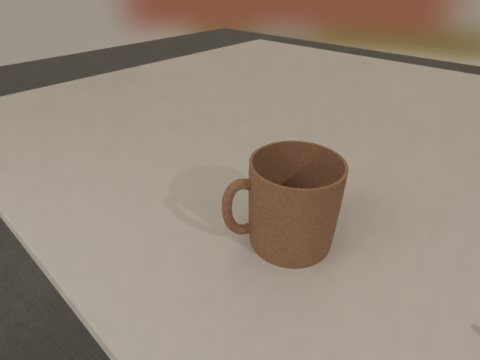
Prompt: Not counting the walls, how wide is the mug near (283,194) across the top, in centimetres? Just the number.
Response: 8.4

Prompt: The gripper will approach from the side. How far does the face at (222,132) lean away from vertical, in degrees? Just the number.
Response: 90

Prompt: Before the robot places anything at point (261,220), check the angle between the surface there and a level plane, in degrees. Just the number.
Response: 89

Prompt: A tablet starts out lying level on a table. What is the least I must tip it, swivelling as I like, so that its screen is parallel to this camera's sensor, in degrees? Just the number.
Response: 57

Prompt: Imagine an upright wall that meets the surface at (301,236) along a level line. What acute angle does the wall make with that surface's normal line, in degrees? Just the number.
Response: 89

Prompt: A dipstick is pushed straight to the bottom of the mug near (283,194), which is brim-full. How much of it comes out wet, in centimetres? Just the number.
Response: 8.8

